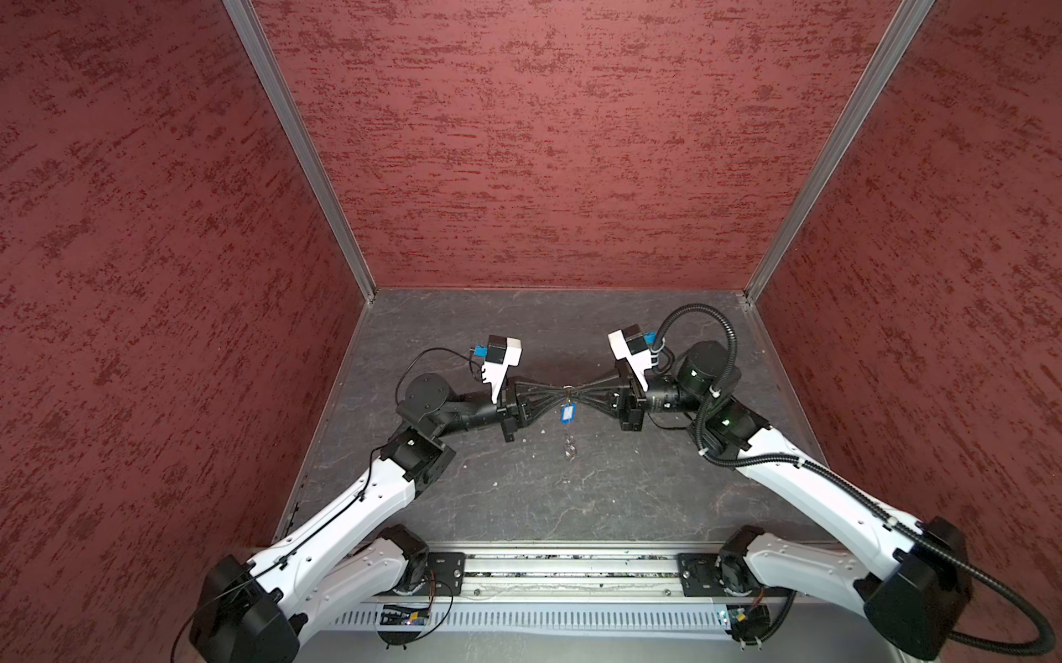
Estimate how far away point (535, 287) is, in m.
1.27
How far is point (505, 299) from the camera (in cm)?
121.8
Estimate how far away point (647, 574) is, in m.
0.77
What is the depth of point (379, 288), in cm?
125.3
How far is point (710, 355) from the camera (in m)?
0.54
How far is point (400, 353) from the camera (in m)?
1.09
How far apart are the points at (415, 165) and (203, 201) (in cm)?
42.9
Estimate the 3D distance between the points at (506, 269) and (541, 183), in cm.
30.9
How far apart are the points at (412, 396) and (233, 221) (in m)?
0.52
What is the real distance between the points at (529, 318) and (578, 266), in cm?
21.7
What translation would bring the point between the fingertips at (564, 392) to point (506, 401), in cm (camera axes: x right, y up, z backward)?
-8.3, -0.5, 5.1
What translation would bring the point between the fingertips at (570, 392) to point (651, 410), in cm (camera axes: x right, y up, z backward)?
11.9, -2.5, 1.5
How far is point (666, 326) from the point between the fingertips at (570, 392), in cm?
17.9
